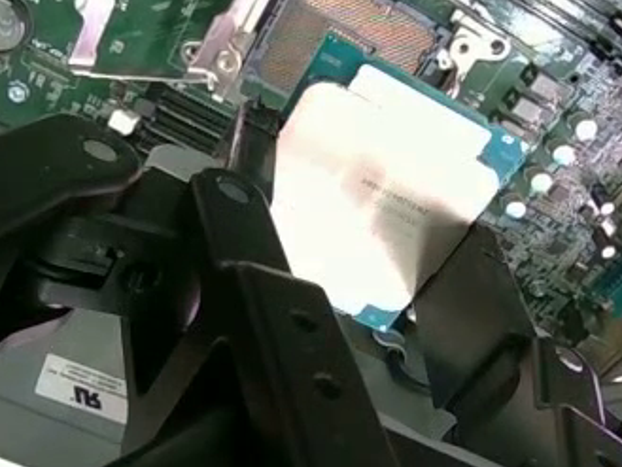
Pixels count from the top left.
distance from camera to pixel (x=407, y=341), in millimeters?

Roughly 327 millimeters.

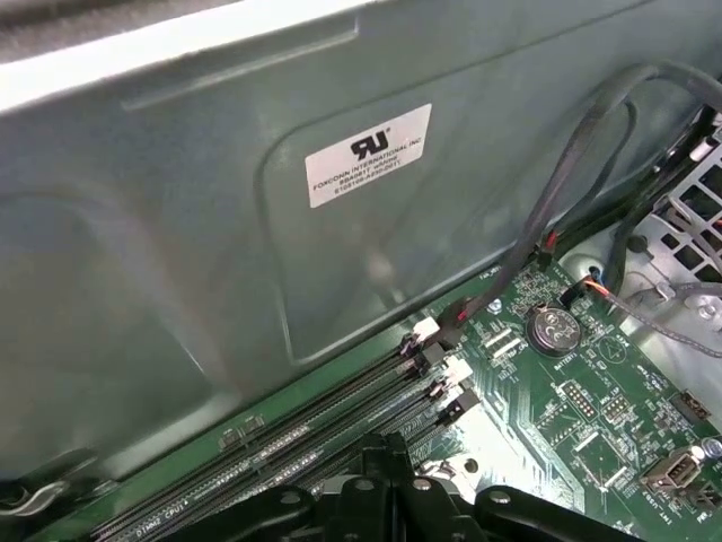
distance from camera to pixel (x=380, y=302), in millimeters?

Roughly 173 millimeters.

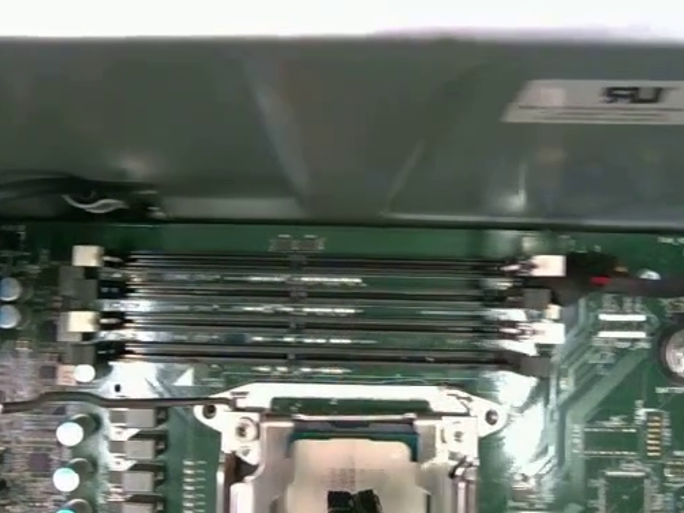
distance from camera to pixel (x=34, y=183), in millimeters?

Roughly 141 millimeters.

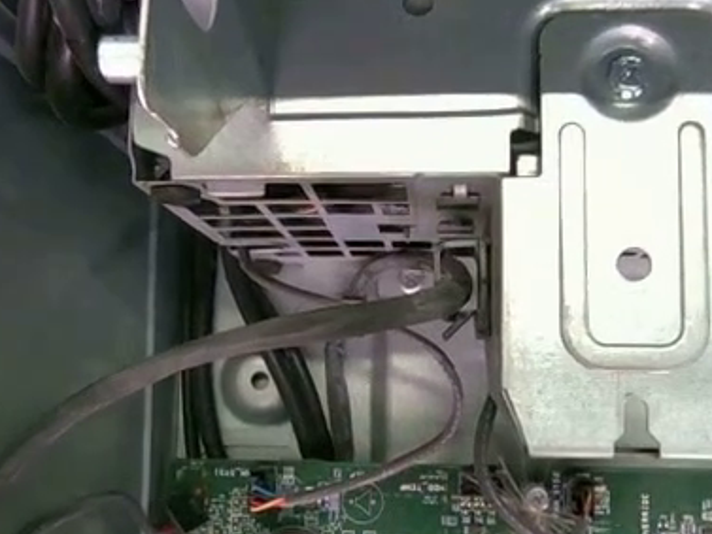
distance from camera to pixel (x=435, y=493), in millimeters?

Roughly 211 millimeters.

